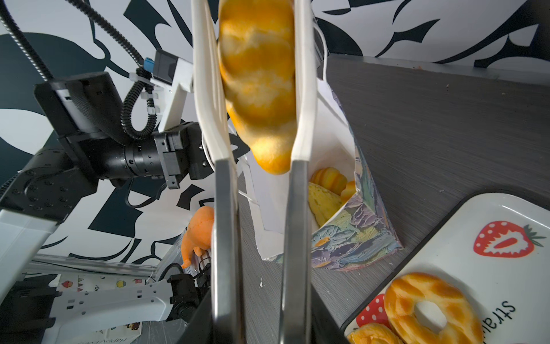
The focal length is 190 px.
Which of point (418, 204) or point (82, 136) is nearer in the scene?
point (82, 136)

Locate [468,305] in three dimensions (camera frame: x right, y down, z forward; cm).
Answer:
(27.5, 16.4, 25.7)

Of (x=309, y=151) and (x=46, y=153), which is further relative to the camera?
(x=46, y=153)

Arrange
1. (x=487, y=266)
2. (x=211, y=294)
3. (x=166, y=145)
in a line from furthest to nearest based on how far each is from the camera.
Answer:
1. (x=487, y=266)
2. (x=166, y=145)
3. (x=211, y=294)

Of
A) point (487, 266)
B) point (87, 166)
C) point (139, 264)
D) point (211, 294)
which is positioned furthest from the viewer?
point (139, 264)

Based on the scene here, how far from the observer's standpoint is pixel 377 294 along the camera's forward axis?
324 mm

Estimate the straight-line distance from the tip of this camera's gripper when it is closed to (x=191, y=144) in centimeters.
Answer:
19.4

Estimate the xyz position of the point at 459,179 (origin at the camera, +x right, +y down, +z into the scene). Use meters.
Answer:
(0.331, 0.009, 0.323)

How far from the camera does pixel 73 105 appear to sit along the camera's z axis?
0.204 m

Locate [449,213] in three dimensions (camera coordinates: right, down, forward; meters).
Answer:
(0.295, 0.059, 0.304)

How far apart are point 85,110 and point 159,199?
51.2 centimetres

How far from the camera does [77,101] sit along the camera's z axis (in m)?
0.199

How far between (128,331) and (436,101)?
108.8cm

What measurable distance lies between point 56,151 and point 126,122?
0.099m

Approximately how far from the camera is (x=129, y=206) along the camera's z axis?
0.626m

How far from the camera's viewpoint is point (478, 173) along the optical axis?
31.1 centimetres

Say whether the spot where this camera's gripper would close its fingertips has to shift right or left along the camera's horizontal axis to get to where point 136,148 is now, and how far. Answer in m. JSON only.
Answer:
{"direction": "left", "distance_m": 0.156}

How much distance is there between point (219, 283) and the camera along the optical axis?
0.203 ft

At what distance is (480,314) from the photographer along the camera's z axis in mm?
260

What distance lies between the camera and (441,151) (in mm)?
352

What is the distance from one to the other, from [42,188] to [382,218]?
38.8 cm

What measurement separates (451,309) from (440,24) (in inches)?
18.05

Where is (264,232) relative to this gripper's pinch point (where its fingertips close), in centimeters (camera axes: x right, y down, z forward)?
(0.3, 1.2, 12.2)

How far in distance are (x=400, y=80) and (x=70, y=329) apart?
0.803 meters

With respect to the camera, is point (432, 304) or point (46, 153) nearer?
point (46, 153)

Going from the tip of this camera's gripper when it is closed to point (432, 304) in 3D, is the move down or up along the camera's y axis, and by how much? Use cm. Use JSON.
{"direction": "down", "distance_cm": 13.1}

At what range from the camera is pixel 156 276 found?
2.524 feet
